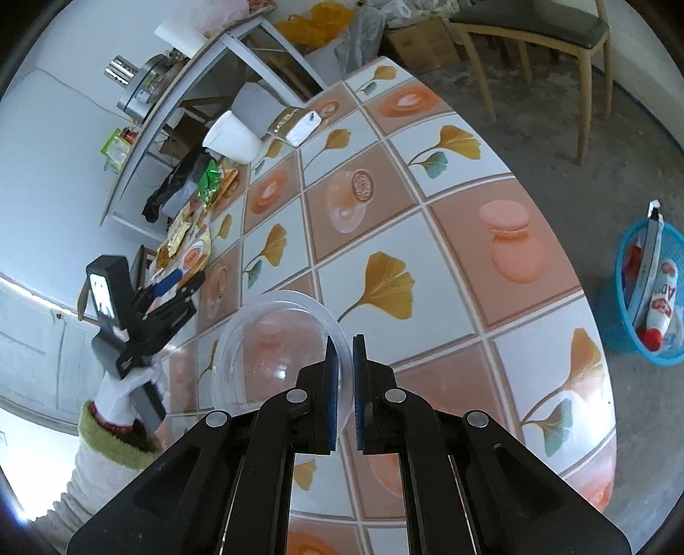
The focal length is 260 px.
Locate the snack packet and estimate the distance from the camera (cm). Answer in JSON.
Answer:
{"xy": [193, 255], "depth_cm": 35.9}

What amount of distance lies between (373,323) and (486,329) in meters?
0.070

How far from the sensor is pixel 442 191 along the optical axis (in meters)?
0.171

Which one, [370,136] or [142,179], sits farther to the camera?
[142,179]

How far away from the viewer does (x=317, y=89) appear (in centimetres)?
120.5

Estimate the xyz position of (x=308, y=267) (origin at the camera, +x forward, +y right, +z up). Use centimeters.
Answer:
(21.7, -3.3, 1.1)

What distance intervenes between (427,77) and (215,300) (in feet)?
4.290

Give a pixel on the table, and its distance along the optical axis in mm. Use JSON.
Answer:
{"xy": [384, 213], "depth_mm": 192}

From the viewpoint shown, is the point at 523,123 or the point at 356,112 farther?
the point at 523,123

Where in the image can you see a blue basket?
[620, 306]

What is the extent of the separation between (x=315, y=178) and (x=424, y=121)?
12.6 cm

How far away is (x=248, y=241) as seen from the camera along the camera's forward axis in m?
0.289

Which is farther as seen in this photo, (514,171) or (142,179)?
(142,179)

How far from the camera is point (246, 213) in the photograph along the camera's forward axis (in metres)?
0.319

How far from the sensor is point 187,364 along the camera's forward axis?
28.6 cm

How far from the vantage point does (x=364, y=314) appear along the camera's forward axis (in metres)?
0.171

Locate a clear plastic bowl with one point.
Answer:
(273, 341)

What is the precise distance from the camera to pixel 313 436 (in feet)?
0.216

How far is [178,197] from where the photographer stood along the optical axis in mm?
1107

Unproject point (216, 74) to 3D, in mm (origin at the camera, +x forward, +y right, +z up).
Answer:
(1229, -916, 1431)

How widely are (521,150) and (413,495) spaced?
34.89 inches
